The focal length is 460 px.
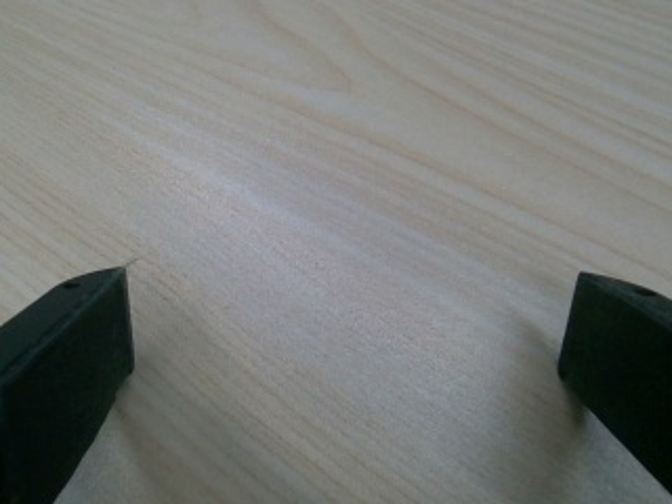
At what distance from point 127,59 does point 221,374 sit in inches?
4.08

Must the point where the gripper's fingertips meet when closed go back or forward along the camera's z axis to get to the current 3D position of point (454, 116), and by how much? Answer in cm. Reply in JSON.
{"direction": "forward", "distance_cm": 2.1}

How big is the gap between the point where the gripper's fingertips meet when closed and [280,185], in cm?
2.9

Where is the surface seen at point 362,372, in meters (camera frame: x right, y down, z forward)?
(0.005, 0.026, 0.098)

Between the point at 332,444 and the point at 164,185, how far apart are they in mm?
76

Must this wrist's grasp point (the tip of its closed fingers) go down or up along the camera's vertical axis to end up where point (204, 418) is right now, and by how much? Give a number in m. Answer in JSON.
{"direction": "down", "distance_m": 0.028}

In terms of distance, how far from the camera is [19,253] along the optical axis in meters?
0.10

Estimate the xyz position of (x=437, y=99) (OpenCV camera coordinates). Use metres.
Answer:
(0.029, -0.045, 0.136)

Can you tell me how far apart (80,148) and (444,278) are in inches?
4.03

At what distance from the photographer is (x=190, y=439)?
0.09 metres

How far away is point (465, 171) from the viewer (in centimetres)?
12.5

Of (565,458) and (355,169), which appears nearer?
(565,458)

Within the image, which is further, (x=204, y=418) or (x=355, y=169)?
(x=355, y=169)

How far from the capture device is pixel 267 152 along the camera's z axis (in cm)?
12.4

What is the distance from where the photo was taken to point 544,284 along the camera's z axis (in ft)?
0.36

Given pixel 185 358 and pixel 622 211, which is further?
pixel 622 211

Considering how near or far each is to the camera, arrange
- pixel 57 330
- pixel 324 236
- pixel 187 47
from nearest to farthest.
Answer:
1. pixel 57 330
2. pixel 324 236
3. pixel 187 47

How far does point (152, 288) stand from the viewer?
10.3cm

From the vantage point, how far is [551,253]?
115 millimetres

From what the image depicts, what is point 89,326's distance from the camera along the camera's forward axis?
6.6 centimetres

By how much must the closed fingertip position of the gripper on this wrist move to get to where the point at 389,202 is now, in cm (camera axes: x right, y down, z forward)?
(1.4, -1.9, 0.6)

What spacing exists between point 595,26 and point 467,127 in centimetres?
6.6

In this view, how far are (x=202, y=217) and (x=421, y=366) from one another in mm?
63

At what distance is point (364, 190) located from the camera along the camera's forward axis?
0.394ft

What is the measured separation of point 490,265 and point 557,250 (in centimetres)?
1.8

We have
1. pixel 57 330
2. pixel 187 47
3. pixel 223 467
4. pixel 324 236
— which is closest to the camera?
pixel 57 330

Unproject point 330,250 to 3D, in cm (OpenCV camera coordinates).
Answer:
(-0.2, 0.0, 11.1)
